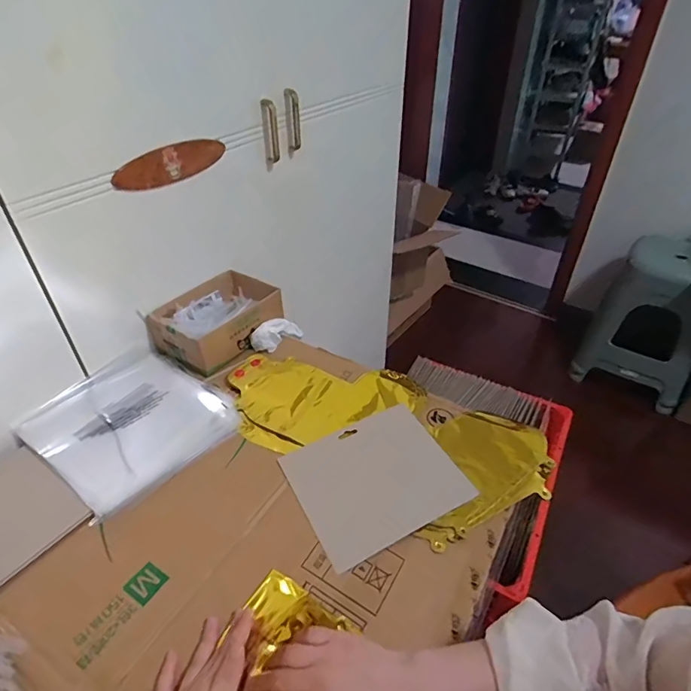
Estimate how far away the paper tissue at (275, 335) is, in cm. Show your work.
Edge pixels: (251, 346), (296, 325)
Actual size ≈ 8.5 cm
Apparent size = √((296 - 251)² + (346 - 325)²) = 50 px
Focal length ≈ 460 px
Distance = focal length · actual size / apparent size = 460 · 8.5 / 50 = 78.2 cm
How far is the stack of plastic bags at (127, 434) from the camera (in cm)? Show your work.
Edge pixels: (56, 474), (199, 379)
Actual size ≈ 23.7 cm
Apparent size = √((199 - 56)² + (474 - 379)²) = 172 px
Distance = focal length · actual size / apparent size = 460 · 23.7 / 172 = 63.4 cm
